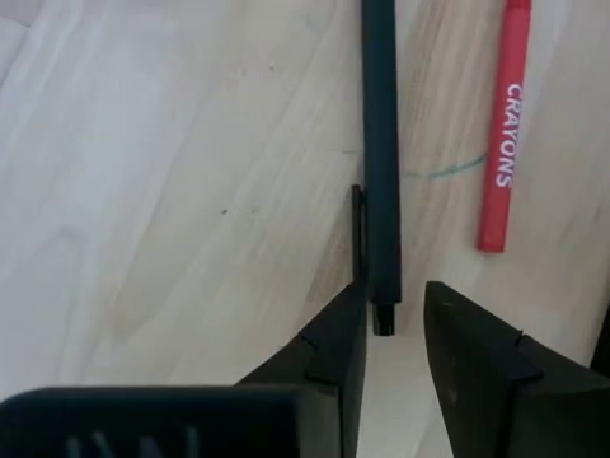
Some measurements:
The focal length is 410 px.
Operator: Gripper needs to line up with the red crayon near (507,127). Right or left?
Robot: right
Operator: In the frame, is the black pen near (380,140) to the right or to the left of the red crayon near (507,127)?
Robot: left
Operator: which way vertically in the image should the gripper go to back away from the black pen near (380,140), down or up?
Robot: down
